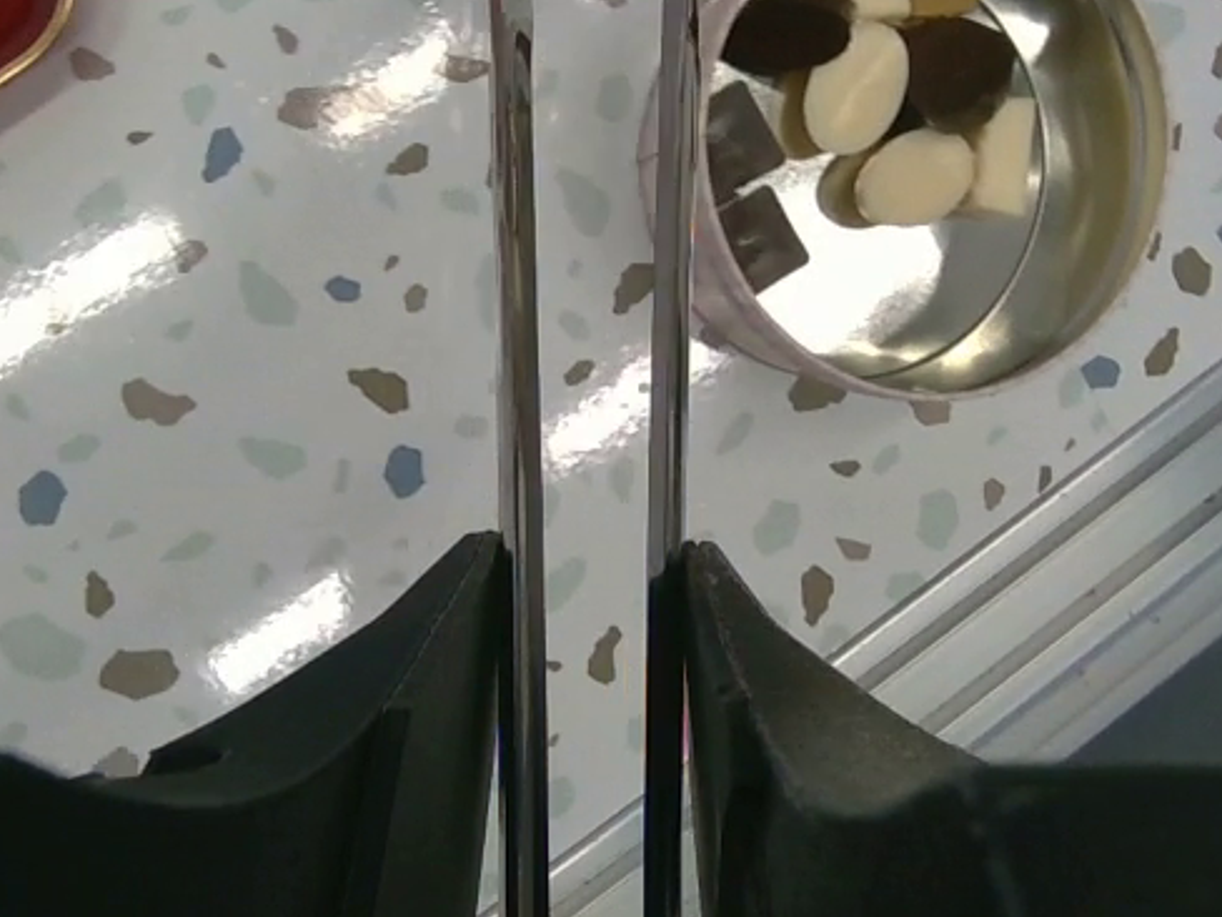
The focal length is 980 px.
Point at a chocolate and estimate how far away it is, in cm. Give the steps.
Pixel: (965, 58)
Opposite edges: (960, 18), (960, 131)
Size in pixels = 131 - 18 = 113 px
True size ≈ 3.2 cm
Depth = focal length · true size / size in pixels = 980 · 3.2 / 113 = 27.8 cm
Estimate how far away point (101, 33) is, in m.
0.261
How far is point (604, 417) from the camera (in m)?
0.305
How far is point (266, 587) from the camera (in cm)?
28.8
